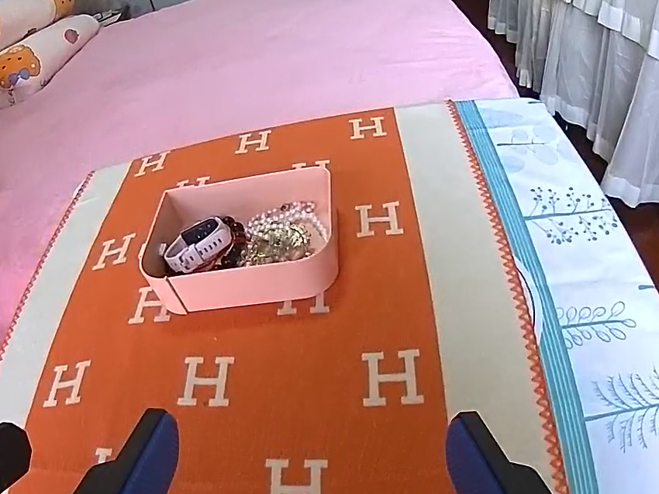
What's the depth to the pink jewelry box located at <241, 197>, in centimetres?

57.6 cm.

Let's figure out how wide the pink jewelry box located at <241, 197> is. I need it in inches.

8.7 in.

